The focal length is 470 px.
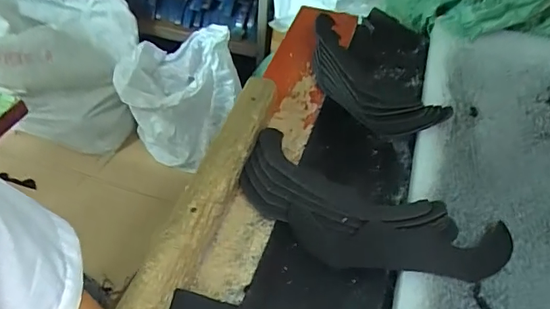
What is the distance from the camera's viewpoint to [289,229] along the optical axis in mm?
517

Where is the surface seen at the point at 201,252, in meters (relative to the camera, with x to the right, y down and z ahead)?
(-0.074, 0.099, 0.471)

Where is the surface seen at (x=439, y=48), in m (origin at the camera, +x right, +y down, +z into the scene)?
(0.289, -0.186, 0.824)

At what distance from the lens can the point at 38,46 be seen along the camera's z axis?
61.79 inches

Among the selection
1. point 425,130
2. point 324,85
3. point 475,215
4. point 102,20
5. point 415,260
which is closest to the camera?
point 415,260

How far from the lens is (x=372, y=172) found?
0.618 meters

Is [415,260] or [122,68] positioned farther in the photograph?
[122,68]

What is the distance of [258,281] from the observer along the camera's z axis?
47.6cm

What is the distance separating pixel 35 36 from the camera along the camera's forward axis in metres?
1.573

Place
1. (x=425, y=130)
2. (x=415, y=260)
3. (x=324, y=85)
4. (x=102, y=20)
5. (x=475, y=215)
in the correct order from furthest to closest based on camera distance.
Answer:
(x=102, y=20), (x=324, y=85), (x=425, y=130), (x=475, y=215), (x=415, y=260)

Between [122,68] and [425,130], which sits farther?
[122,68]

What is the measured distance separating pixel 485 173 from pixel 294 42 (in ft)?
1.209

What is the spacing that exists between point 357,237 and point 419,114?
20.5 centimetres

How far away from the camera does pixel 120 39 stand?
1.570 m

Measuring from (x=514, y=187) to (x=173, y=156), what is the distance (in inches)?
56.72

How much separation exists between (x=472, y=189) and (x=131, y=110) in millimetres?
1398

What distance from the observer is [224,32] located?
1406 millimetres

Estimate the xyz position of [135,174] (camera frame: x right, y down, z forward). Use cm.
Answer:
(-53.3, 7.6, 178.2)

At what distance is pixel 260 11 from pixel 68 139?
0.847m

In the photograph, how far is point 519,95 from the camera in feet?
2.253

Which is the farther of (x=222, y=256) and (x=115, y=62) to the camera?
(x=115, y=62)

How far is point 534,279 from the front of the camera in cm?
46.5

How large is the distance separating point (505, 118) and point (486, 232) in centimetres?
22.1
